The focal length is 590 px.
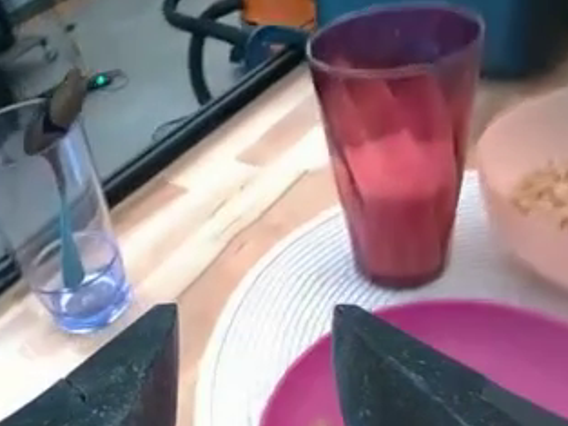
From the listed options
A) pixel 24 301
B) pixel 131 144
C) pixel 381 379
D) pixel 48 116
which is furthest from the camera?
pixel 131 144

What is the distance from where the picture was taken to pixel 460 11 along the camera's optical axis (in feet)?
1.094

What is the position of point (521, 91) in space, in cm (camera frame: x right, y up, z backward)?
(21.4, 11.1, -57.3)

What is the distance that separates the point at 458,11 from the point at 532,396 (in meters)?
0.205

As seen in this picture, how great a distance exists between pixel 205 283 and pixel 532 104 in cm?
25.5

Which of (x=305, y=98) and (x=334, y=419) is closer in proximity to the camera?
(x=334, y=419)

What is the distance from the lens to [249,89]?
64.1 centimetres

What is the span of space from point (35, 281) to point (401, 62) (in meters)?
0.269

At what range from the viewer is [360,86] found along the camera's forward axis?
299 millimetres

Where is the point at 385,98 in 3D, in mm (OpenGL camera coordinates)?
(49, 56, -300)

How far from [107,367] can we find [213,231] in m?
0.399

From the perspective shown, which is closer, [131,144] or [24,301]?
[24,301]

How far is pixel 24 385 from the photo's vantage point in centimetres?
36.8

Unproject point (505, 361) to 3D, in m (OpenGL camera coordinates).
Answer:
(0.116, -0.080, -0.329)

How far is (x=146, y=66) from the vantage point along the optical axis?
2.912m

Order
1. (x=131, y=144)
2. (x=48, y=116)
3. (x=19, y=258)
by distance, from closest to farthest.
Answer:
(x=48, y=116), (x=19, y=258), (x=131, y=144)

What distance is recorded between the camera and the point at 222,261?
1.448 feet

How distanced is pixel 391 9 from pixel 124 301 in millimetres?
258

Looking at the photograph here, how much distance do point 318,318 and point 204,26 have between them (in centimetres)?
189.1

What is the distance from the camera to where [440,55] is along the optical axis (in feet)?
1.148

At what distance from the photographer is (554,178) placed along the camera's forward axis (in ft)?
1.369

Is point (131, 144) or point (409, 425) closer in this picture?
point (409, 425)

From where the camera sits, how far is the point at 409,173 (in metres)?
0.331
